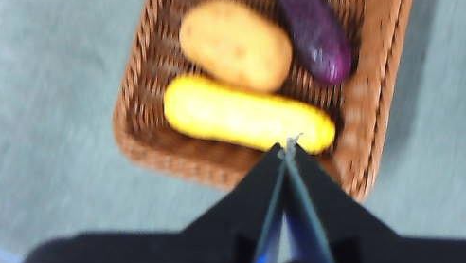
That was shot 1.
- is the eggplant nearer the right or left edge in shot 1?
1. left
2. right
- 2.
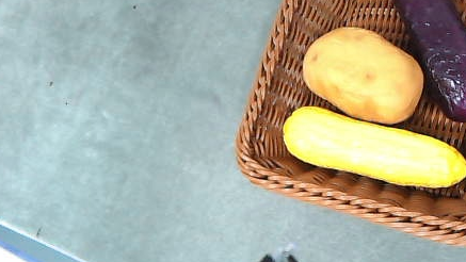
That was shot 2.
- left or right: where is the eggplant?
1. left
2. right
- 2.
